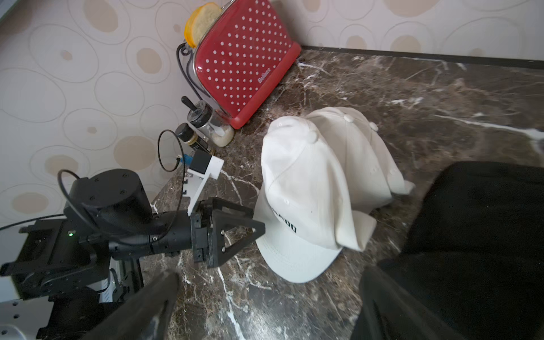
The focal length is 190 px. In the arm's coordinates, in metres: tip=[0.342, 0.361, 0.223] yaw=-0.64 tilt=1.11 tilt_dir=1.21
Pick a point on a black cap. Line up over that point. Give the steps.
Black cap: pixel (485, 220)
Where the gripper would land: (348, 293)
Error right in the picture ≈ 0.130 m
Error up in the picture ≈ 0.043 m
Picture right, in the arm's axes = (cos(yaw), sin(yaw)) = (cos(-0.64), sin(-0.64)) = (0.802, -0.597)
Picture up, in the arm's axes = (-sin(yaw), cos(yaw)) = (0.597, 0.802)
Move = error right × picture right + error up × picture up = 0.130 × (0.802, -0.597) + 0.043 × (0.597, 0.802) = (0.130, -0.043) m
New position = tip + move = (0.342, 0.361) + (0.130, -0.043) = (0.472, 0.318) m
Length of the move = √(0.130² + (-0.043)²) = 0.137 m
Already lined up (within 0.02 m)? 0.137 ≥ 0.02, so no
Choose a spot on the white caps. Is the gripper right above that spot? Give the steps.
White caps: pixel (318, 182)
Where the gripper would land: (348, 293)
Error right in the picture ≈ 0.010 m (as if seen from straight overhead; perspective puts the point's pixel left of the landing spot)
Error up in the picture ≈ 0.089 m
Picture right, in the arm's axes = (cos(yaw), sin(yaw)) = (cos(-0.64), sin(-0.64)) = (0.802, -0.597)
Picture up, in the arm's axes = (-sin(yaw), cos(yaw)) = (0.597, 0.802)
Move = error right × picture right + error up × picture up = 0.010 × (0.802, -0.597) + 0.089 × (0.597, 0.802) = (0.061, 0.065) m
New position = tip + move = (0.342, 0.361) + (0.061, 0.065) = (0.403, 0.426) m
Length of the move = √(0.061² + 0.065²) = 0.089 m
Lined up (within 0.02 m)? 0.089 ≥ 0.02, so no
